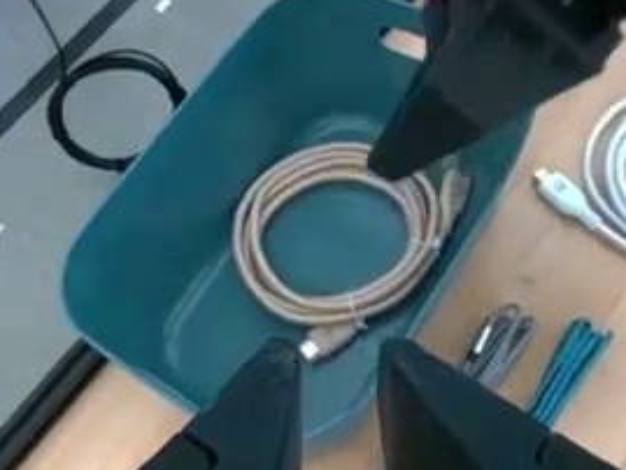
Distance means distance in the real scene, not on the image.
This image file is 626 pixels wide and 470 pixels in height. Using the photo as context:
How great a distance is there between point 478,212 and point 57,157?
1.447 meters

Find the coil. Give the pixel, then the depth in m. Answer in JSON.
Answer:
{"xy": [387, 287], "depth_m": 0.484}

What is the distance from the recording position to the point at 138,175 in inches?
17.69

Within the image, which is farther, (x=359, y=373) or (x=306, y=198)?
(x=306, y=198)

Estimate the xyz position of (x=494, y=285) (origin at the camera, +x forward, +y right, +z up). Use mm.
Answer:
(498, 117, -32)

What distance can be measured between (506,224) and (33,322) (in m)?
1.246

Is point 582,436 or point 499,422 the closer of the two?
point 499,422

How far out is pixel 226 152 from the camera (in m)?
0.509

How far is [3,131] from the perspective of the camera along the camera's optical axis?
5.865 feet

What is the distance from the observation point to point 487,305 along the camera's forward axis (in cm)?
49.2

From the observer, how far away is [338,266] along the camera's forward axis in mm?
517

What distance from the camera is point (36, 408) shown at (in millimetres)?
486

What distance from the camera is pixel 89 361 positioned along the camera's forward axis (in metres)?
0.500

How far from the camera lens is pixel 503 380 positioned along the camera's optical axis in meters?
0.467

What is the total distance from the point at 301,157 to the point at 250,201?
0.167 feet

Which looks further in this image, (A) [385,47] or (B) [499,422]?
(A) [385,47]

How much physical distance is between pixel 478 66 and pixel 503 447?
8.01 inches

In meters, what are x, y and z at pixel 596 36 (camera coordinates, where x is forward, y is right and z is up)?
(0.240, 0.088, 0.062)
